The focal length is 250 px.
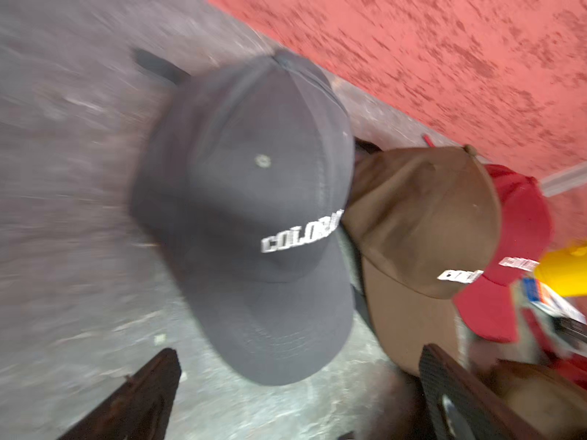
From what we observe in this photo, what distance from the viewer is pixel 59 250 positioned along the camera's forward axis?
0.166 metres

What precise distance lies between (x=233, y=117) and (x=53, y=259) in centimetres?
14.5

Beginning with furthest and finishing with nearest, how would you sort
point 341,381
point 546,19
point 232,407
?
point 546,19, point 341,381, point 232,407

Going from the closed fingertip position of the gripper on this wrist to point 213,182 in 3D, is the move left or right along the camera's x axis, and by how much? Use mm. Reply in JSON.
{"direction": "left", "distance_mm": 48}

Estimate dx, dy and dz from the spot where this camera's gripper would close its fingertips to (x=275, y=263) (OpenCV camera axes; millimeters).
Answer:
(-15, -21, 82)

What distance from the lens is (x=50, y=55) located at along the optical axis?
0.675ft

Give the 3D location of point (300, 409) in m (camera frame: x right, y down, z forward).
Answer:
(0.006, 0.147, 0.206)

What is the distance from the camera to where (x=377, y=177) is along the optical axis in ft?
0.848

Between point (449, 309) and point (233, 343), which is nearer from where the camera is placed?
point (233, 343)

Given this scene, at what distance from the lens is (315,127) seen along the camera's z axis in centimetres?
15.5

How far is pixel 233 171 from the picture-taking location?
141 millimetres

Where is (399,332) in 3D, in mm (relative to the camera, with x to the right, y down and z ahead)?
(114, 114, 265)

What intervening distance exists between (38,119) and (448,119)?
60.7 cm

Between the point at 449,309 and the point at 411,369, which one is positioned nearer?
the point at 411,369

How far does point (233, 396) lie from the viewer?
0.186 m

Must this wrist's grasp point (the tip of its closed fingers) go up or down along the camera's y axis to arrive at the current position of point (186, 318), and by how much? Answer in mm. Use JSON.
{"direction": "down", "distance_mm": 19}

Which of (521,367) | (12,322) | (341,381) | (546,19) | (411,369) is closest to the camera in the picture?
(12,322)

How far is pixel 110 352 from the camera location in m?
0.162

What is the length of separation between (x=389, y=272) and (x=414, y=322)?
66mm

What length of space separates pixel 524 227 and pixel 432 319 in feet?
0.604

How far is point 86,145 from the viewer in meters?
0.195

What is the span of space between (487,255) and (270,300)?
21.1 cm

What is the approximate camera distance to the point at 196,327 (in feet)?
0.623

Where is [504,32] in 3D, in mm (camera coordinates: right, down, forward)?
(308, -256, 351)

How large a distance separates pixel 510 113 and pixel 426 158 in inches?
16.12

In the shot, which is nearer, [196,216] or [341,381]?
[196,216]

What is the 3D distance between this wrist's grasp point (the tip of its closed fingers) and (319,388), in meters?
0.153
